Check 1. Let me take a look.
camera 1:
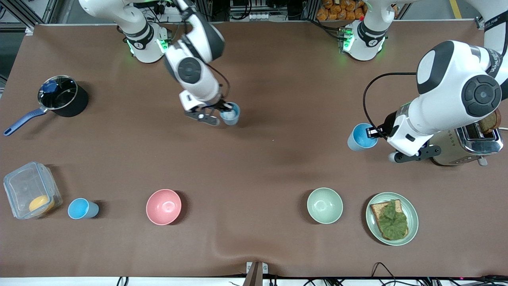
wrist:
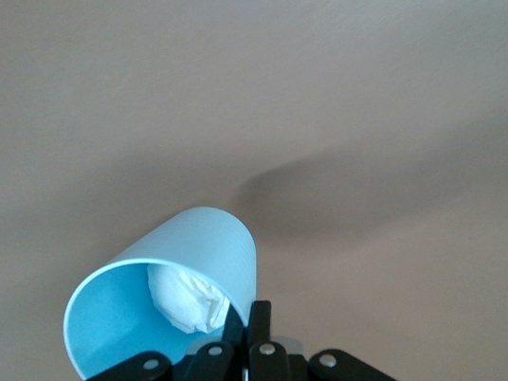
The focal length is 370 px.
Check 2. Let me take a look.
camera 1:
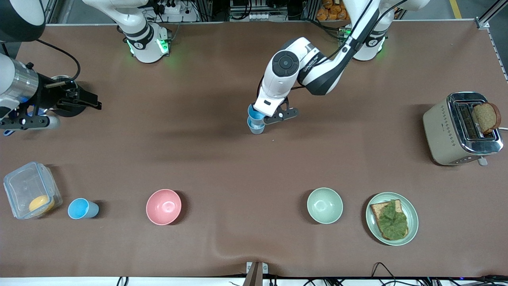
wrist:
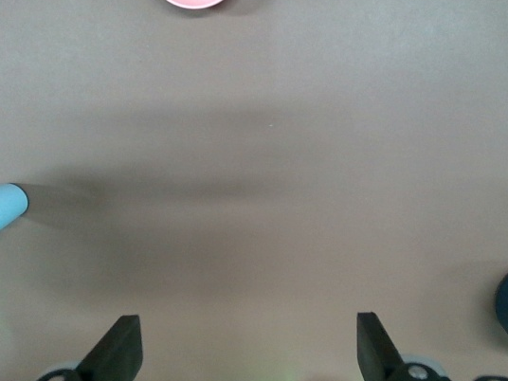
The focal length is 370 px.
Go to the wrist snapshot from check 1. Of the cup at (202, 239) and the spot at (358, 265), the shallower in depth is the cup at (202, 239).
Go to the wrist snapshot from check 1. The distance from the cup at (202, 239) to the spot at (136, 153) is 124 mm.
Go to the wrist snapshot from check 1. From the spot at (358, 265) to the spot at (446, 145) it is 109 mm.
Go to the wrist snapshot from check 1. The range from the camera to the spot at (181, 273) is 195 mm.
